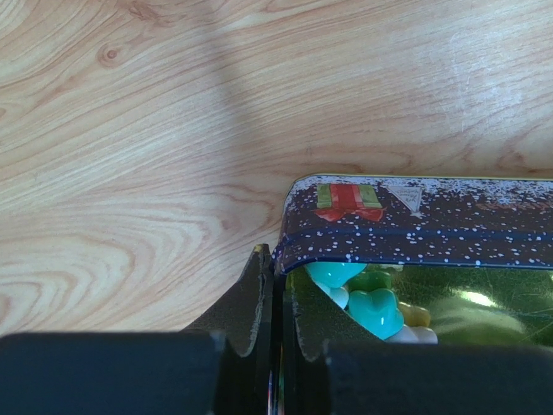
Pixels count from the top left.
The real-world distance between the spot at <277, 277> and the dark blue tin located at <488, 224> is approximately 6.2 centimeters.
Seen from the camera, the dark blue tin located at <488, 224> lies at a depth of 11.4 centimeters.
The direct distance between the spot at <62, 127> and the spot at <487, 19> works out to 15.2 centimeters.
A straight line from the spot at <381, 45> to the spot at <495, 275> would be 9.7 centimeters long.
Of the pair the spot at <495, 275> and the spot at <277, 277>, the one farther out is the spot at <495, 275>.
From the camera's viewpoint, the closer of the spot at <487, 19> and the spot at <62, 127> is the spot at <487, 19>.
